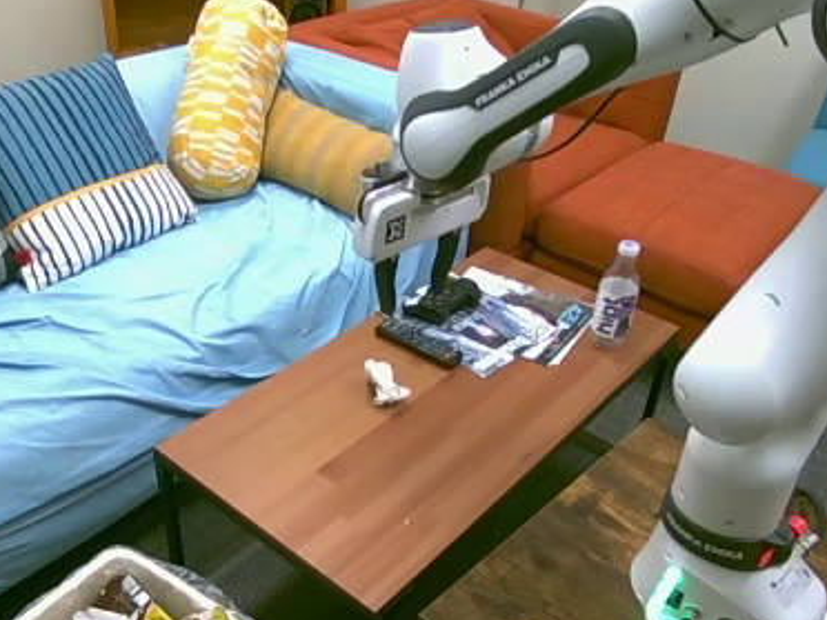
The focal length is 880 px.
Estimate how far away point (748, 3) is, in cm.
67.4
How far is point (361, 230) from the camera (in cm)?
100.6
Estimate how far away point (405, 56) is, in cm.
93.5
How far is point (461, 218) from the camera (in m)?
1.090
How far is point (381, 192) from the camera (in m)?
0.992
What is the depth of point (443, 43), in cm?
90.8
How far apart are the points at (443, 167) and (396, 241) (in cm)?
18.8
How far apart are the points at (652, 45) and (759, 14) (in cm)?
8.0
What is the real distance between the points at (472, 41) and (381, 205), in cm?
19.6
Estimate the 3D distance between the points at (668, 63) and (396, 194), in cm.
34.2
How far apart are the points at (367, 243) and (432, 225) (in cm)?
10.0
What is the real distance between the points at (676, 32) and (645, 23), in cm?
2.6
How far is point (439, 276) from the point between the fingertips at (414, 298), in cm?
4.4
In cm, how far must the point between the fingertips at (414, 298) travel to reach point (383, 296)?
5.7
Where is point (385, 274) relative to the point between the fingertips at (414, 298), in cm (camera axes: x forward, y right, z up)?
-7.0, -4.2, 2.6
